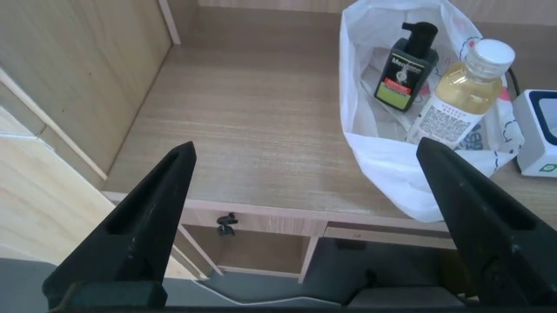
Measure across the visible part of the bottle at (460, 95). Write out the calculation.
Actual size ≈ 5.7 cm
Opposite edges: (439, 82), (486, 111)
Size in the image = √((486 − 439)² + (111 − 82)²) = 55 px
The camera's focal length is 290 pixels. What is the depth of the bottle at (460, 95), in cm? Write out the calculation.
Depth = focal length × actual size / size in the image = 290 × 5.7 / 55 = 30.1 cm
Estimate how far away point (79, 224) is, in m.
0.551
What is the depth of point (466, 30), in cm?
42.9
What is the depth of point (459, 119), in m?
0.324
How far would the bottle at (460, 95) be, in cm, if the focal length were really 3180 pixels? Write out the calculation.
Depth = focal length × actual size / size in the image = 3180 × 5.7 / 55 = 329.6 cm
